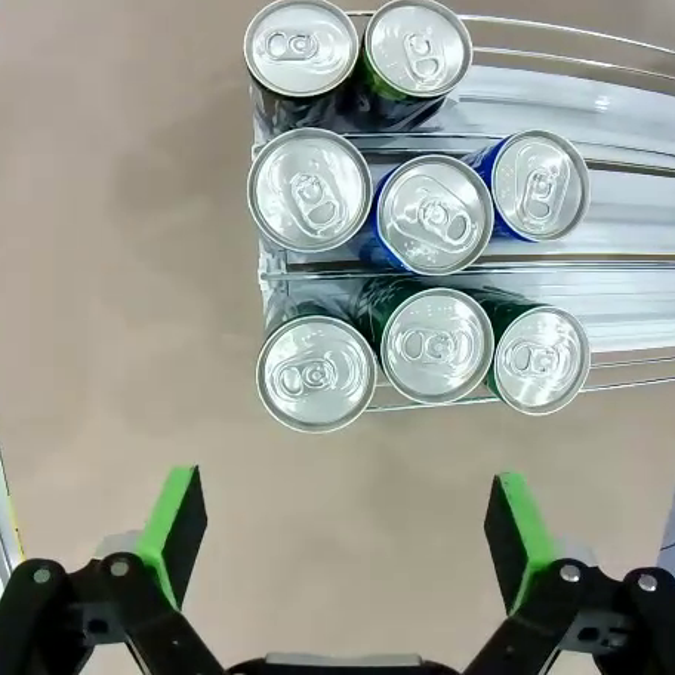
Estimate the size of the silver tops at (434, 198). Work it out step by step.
Actual size: about 5.1 cm
Edges: (434, 156), (434, 274)
Apparent size = 274 - 156 = 118 px
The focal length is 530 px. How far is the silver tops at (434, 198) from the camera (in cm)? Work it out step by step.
Distance = focal length * actual size / apparent size = 530 * 5.1 / 118 = 22.9 cm
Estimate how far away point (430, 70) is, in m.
0.223
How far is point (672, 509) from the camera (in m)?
1.494
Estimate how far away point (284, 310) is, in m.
0.354
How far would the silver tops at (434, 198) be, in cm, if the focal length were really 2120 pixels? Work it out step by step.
Distance = focal length * actual size / apparent size = 2120 * 5.1 / 118 = 91.6 cm
